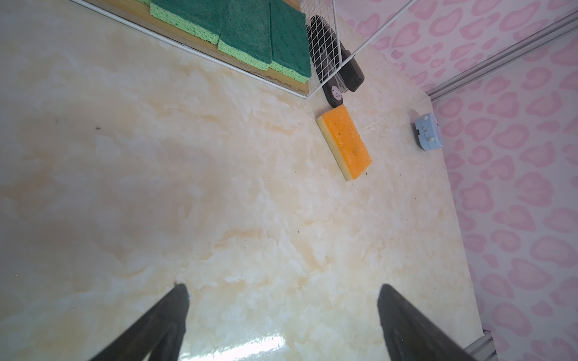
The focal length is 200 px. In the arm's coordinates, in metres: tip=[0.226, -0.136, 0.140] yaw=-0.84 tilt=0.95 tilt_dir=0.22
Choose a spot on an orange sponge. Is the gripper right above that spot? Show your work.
Orange sponge: at (336, 124)
Going straight down, the gripper lands at: (202, 274)
Offset right in the picture ≈ 0.188 m
Offset up in the picture ≈ 0.211 m
Picture right, in the arm's axes = (cos(yaw), sin(yaw)) = (cos(-0.84), sin(-0.84)) = (0.667, -0.745)
Picture up, in the arm's axes = (-sin(yaw), cos(yaw)) = (0.745, 0.667)
Move = offset right * picture right + offset up * picture up = 0.188 * (0.667, -0.745) + 0.211 * (0.745, 0.667) = (0.283, 0.001) m
Goal = tip + move = (0.226, -0.136) + (0.283, 0.001) = (0.509, -0.135) m
Distance to move = sqrt(0.283^2 + 0.001^2) = 0.283 m
Lined up (within 0.02 m)? 0.283 >= 0.02, so no
